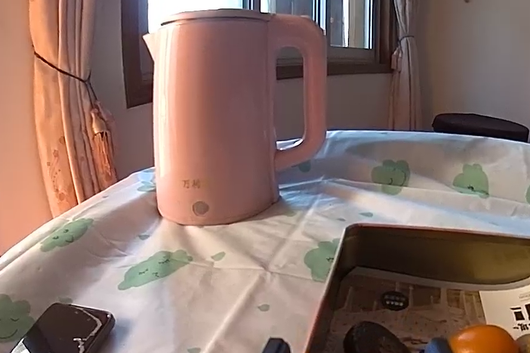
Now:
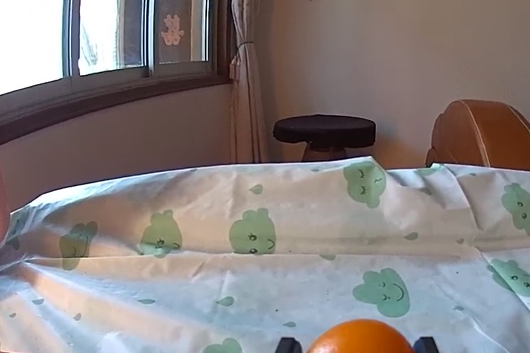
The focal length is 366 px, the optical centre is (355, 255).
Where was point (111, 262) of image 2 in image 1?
[437, 194]
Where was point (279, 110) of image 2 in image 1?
[434, 104]
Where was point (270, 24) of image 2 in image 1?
[428, 21]
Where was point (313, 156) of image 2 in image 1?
hidden
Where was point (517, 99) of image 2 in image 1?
out of view
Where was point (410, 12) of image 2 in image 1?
out of view
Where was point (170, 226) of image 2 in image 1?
[480, 177]
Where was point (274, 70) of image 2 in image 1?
[430, 65]
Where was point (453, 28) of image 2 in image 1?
out of view
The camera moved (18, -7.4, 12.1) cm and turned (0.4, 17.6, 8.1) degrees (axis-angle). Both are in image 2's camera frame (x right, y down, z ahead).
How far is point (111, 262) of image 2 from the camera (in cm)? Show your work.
Match in image 1: (437, 194)
Lens distortion: too large to triangulate
Estimated depth ~ 28.1 cm
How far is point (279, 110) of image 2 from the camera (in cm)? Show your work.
Match in image 1: (434, 104)
Lens distortion: too large to triangulate
Estimated depth ~ 238.1 cm
